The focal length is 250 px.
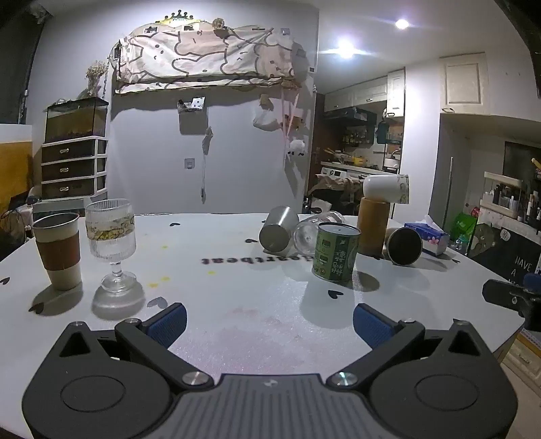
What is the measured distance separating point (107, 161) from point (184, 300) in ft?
3.757

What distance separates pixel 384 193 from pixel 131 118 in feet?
3.916

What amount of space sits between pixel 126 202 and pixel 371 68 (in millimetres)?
2515

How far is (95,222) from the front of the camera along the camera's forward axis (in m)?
0.256

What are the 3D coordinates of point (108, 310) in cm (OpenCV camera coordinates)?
(-20.0, 7.9, 26.1)

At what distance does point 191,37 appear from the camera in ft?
2.966

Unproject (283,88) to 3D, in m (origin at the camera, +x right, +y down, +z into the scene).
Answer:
(0.074, -0.821, 1.127)

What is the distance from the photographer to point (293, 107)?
118.4cm

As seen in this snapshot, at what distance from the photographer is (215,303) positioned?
31.0 cm

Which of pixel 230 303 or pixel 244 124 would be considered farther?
pixel 244 124

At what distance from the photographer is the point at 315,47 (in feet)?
3.551

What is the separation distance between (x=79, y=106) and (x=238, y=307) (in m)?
1.181

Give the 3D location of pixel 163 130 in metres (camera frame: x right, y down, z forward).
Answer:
(-0.527, -0.579, 1.078)

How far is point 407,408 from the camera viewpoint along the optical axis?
45mm

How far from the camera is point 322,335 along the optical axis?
0.268 m

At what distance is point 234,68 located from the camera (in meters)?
1.015

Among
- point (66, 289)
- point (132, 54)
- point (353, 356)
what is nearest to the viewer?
point (353, 356)

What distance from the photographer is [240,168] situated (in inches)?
49.47

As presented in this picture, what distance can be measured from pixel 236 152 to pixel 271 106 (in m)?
0.310

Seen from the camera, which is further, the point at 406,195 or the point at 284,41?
the point at 284,41

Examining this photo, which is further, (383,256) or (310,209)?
(310,209)

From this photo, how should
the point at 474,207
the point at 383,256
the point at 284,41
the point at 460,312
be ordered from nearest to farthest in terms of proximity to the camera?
1. the point at 460,312
2. the point at 383,256
3. the point at 284,41
4. the point at 474,207

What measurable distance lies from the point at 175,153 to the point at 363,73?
6.868 ft
